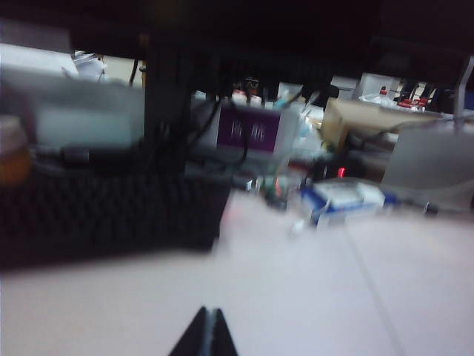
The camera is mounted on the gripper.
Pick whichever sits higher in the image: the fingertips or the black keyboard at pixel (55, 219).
the black keyboard at pixel (55, 219)
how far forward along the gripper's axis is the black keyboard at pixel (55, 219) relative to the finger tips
roughly 11.4 inches
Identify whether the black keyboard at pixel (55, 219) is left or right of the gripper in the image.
left
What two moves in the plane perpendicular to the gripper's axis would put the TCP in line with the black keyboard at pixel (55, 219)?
left: 9.3 inches; down: 7.0 inches
